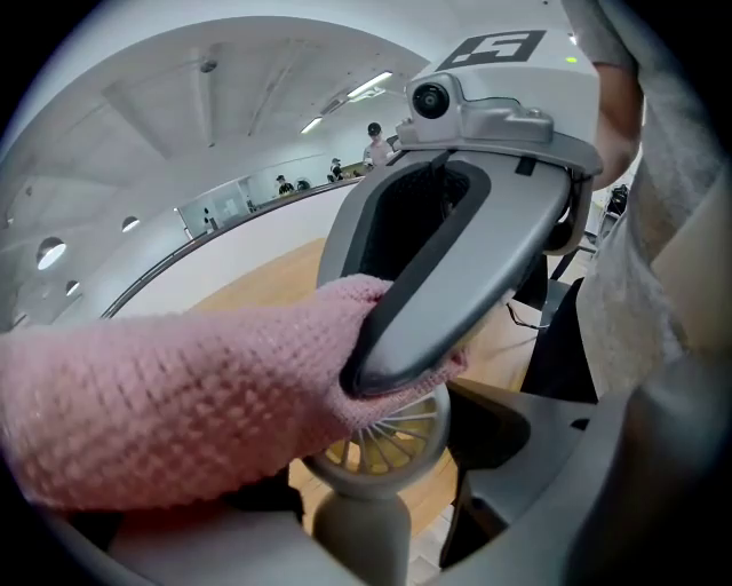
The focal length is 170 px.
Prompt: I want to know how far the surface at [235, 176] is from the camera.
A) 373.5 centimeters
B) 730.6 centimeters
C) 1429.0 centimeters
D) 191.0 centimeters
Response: A

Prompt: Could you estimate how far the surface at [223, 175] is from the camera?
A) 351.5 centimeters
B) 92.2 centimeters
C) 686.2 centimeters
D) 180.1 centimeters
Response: A

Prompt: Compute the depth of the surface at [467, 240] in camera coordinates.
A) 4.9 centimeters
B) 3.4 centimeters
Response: A

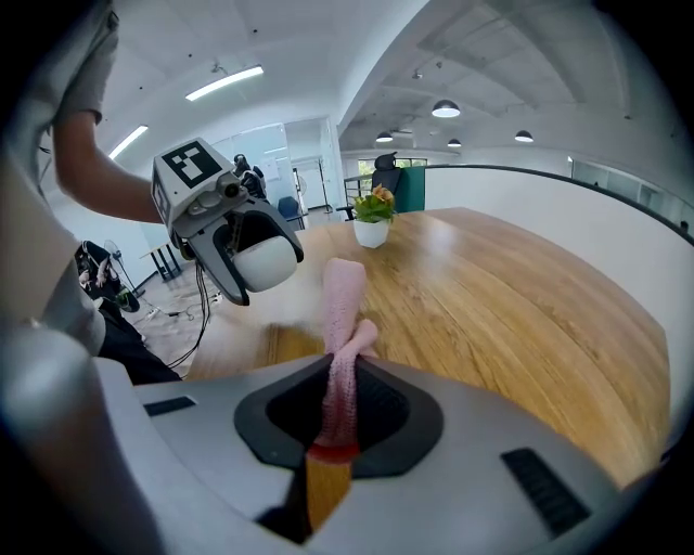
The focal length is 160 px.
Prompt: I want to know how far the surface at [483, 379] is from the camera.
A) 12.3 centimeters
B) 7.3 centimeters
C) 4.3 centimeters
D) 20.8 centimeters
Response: A

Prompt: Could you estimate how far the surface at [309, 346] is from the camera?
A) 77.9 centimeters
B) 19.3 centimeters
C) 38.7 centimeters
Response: B

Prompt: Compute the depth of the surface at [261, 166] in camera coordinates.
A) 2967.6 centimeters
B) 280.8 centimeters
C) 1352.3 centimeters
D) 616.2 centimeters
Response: B

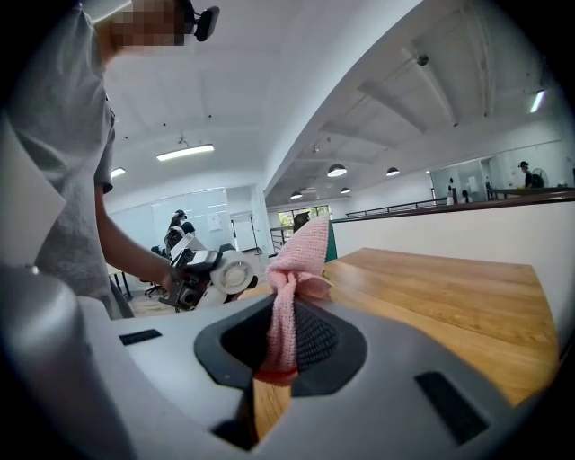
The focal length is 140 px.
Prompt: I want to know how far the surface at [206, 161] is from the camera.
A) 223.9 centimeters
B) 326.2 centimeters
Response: B

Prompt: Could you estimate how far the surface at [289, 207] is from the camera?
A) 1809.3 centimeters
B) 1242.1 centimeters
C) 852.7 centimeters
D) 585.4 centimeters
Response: D

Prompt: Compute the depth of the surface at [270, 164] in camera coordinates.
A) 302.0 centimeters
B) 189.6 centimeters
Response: A

